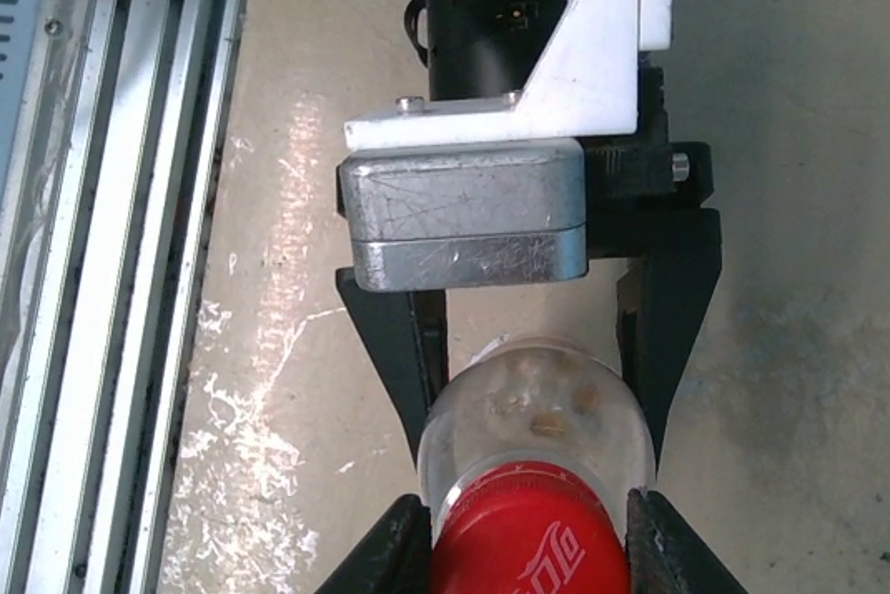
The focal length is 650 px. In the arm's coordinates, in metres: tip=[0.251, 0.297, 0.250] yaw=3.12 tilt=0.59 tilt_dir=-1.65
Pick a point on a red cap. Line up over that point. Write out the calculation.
Red cap: pixel (529, 583)
Spot straight below the gripper: (531, 526)
Error right in the image ≈ 0.000 m
Error up in the image ≈ -0.006 m
Image right, in the arm's axes = (cos(yaw), sin(yaw)) = (cos(3.12), sin(3.12)) = (-1.000, 0.022)
Image up, in the arm's axes = (-sin(yaw), cos(yaw)) = (-0.022, -1.000)
Move = error right × image right + error up × image up = 0.000 × (-1.000, 0.022) + (-0.006) × (-0.022, -1.000) = (0.000, 0.006) m
New position = tip + move = (0.251, 0.297) + (0.000, 0.006) = (0.251, 0.303) m
Distance to move = √(0.000² + 0.006²) = 0.006 m
Already lined up (within 0.02 m)? 0.006 < 0.02, so yes
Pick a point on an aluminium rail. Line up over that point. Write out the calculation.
Aluminium rail: pixel (89, 292)
Spot straight below the gripper: (531, 526)
Error right in the image ≈ -0.229 m
Error up in the image ≈ 0.067 m
Image right, in the arm's axes = (cos(yaw), sin(yaw)) = (cos(3.12), sin(3.12)) = (-1.000, 0.022)
Image up, in the arm's axes = (-sin(yaw), cos(yaw)) = (-0.022, -1.000)
Move = error right × image right + error up × image up = -0.229 × (-1.000, 0.022) + 0.067 × (-0.022, -1.000) = (0.228, -0.072) m
New position = tip + move = (0.251, 0.297) + (0.228, -0.072) = (0.479, 0.225) m
Distance to move = √(0.228² + (-0.072)²) = 0.239 m
Already lined up (within 0.02 m)? 0.239 ≥ 0.02, so no
